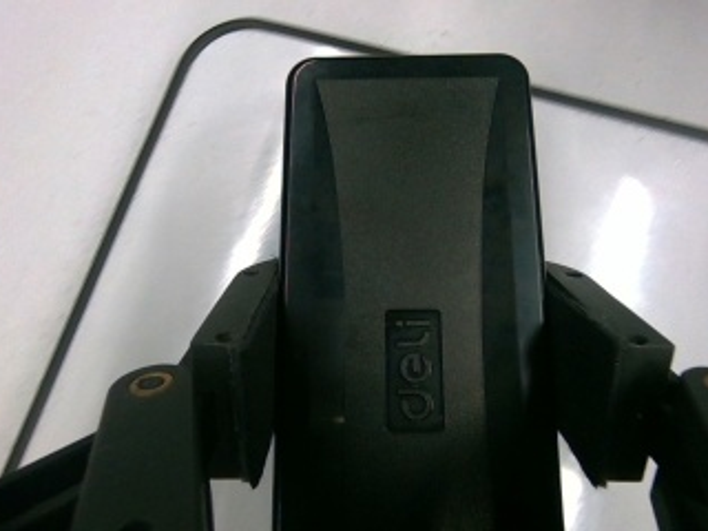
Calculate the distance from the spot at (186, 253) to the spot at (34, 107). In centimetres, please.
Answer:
roughly 7.1 centimetres
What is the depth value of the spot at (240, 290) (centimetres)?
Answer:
roughly 8.2 centimetres
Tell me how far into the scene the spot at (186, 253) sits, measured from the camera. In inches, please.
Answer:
roughly 5.0 inches
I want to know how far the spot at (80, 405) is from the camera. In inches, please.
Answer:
roughly 4.9 inches
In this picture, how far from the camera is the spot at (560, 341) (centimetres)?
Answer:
roughly 7.5 centimetres
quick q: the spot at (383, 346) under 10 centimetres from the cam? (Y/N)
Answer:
Y
